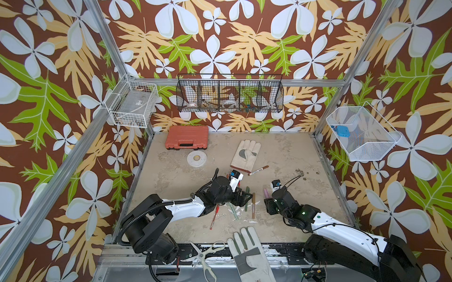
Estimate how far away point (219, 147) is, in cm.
115.4
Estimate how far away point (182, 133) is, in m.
1.183
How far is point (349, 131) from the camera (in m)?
0.884
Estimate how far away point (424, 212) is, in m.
0.574
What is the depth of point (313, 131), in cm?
125.4
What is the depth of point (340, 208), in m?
0.901
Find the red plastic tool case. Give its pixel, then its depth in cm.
(179, 137), 116.0 cm
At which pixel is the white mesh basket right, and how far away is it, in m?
(364, 135), 0.827 m
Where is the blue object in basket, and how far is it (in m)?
(342, 131), 0.872 m
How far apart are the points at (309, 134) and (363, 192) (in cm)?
52.1
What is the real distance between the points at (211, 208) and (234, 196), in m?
0.136
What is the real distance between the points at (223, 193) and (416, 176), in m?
0.682
